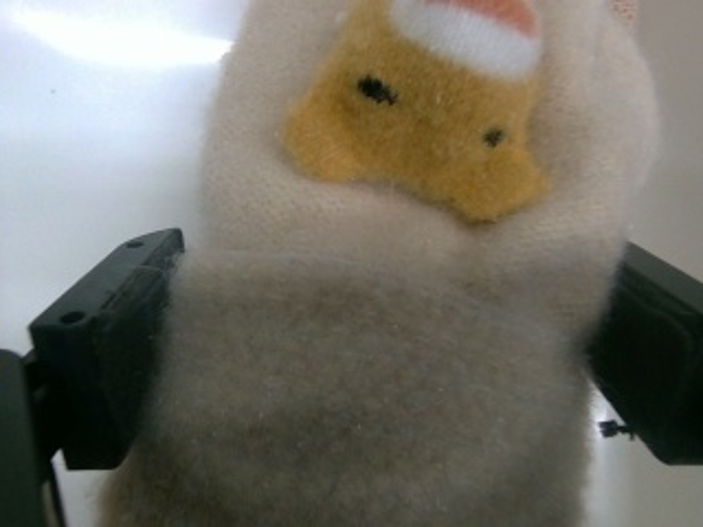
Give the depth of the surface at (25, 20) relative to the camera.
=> It's 115 millimeters away.
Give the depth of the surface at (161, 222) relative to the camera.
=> It's 125 millimeters away.
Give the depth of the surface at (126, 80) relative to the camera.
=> It's 121 millimeters away.
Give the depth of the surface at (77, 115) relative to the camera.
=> It's 119 millimeters away.
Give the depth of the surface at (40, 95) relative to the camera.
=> It's 116 millimeters away.
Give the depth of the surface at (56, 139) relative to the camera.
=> It's 118 millimeters away.
